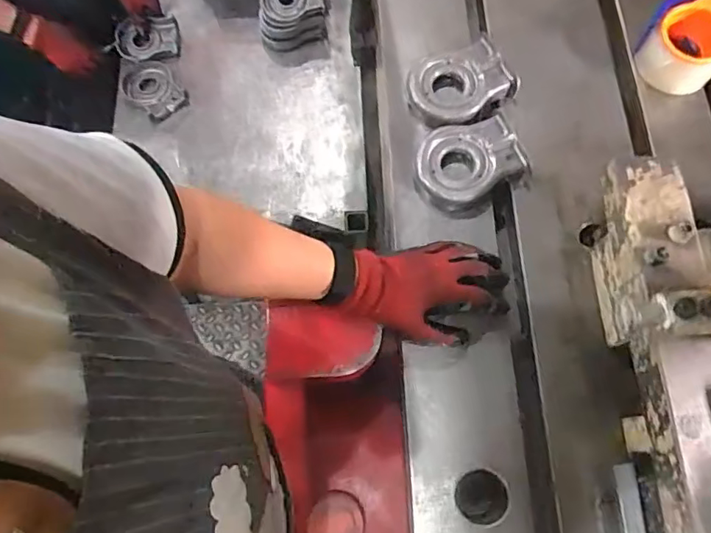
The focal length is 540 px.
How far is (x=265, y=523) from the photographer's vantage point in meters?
0.316

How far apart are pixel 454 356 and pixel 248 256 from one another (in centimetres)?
25.1

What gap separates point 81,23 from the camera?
3.656 ft

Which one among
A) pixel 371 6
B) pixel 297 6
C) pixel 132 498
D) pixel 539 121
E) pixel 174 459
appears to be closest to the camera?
pixel 132 498

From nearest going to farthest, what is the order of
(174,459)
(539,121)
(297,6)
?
(174,459)
(539,121)
(297,6)

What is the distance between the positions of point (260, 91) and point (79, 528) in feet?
3.412

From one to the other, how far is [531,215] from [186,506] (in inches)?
19.13

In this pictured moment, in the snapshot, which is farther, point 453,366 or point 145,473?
point 453,366

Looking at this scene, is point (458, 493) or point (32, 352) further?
point (458, 493)

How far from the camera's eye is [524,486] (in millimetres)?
542

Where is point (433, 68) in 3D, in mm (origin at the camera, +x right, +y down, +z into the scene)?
(96, -245, 674)

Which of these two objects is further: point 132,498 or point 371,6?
point 371,6

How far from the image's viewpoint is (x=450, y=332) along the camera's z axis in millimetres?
563

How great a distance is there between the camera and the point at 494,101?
0.677m

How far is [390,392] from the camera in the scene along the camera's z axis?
612 mm

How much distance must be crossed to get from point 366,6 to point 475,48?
0.206m

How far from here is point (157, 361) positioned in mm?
270

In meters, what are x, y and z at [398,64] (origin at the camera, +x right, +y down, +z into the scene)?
(0.061, -0.284, 0.765)

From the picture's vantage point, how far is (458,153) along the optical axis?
0.648 meters

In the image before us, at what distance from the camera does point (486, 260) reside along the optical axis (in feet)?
1.894

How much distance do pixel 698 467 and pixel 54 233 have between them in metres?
0.502

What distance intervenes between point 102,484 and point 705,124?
751mm

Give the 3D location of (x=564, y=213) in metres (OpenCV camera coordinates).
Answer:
(0.237, -0.060, 0.617)
